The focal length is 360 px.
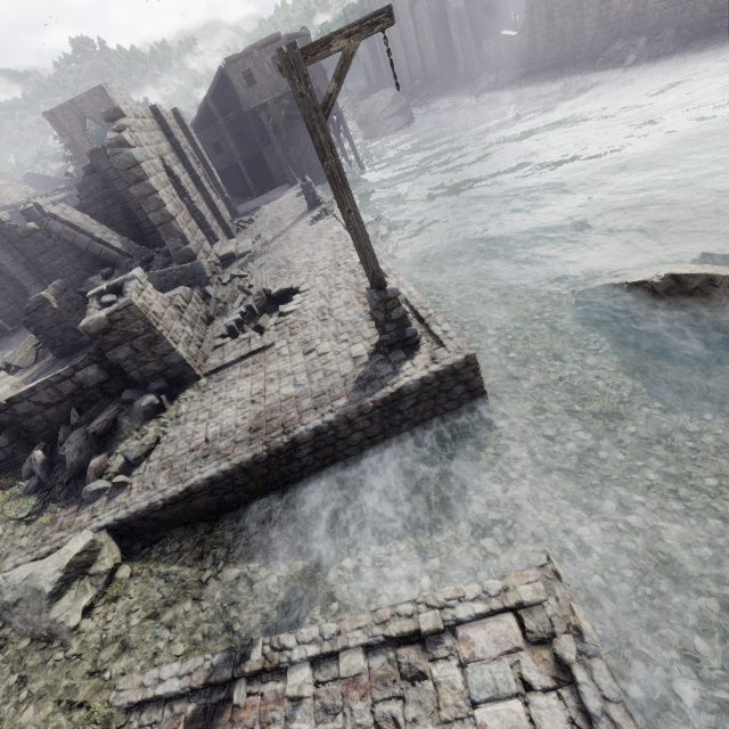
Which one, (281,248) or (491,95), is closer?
(281,248)

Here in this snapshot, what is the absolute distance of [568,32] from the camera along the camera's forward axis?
1102 inches

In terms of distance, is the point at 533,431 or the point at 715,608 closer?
the point at 715,608

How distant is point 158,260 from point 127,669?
1842cm

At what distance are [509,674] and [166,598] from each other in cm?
496

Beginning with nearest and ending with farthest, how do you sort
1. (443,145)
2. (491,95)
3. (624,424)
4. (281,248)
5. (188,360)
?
(624,424)
(188,360)
(281,248)
(443,145)
(491,95)

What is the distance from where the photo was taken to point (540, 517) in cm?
554

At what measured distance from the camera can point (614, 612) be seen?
176 inches

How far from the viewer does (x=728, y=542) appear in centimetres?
468

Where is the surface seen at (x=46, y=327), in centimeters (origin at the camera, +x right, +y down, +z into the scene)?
(-1073, -125, 1228)

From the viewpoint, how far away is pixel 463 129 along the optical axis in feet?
101

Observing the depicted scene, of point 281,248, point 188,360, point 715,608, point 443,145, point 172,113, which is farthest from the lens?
point 443,145

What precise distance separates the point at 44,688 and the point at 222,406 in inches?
186

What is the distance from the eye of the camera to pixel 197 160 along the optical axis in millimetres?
21953

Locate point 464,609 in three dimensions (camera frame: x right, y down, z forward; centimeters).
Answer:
(109, 269, 400)

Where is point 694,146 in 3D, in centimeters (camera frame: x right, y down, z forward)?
(1249, -826, 1380)

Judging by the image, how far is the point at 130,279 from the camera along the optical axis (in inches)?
328

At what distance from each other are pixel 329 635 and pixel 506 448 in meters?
4.12

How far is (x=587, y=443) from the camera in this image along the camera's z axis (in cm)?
618

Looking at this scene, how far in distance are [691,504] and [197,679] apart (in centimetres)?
693

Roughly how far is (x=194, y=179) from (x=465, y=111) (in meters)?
28.7

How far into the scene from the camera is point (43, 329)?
1230cm
